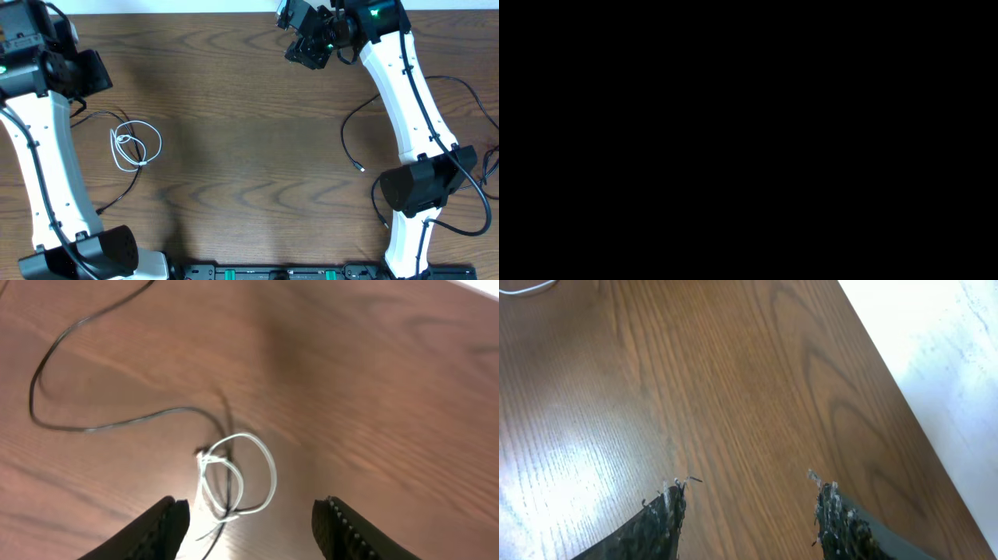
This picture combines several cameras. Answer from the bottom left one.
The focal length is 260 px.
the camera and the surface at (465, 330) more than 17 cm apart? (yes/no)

Yes.

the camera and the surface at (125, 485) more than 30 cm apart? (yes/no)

Yes.

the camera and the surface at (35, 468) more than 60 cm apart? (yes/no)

No.

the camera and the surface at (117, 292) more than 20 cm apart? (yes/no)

Yes.

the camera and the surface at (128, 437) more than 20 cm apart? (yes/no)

Yes.

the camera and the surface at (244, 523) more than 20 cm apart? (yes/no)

Yes.

